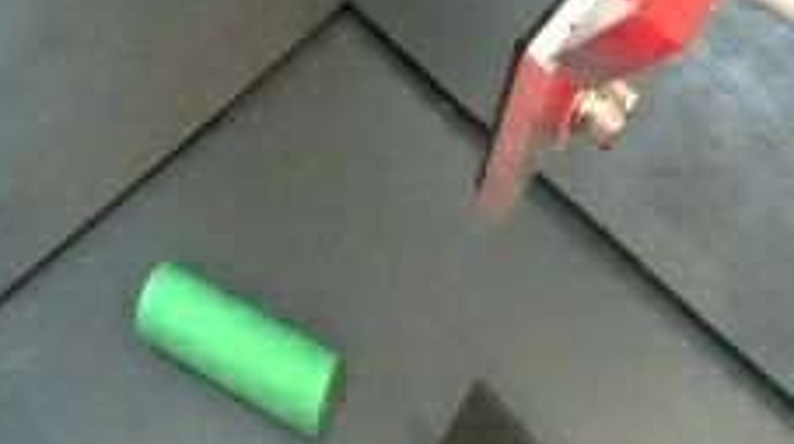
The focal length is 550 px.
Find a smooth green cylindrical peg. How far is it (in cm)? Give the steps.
Location: (278, 368)
Edges: (142, 296), (329, 398)
Apparent size = √((329 − 142)² + (398 − 296)²) = 213 px
Real size ≈ 10.1 cm
Distance from the camera = focal length × real size / apparent size = 550 × 10.1 / 213 = 26.1 cm
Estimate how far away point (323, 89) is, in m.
0.383
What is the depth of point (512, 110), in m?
0.121
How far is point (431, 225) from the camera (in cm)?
33.2
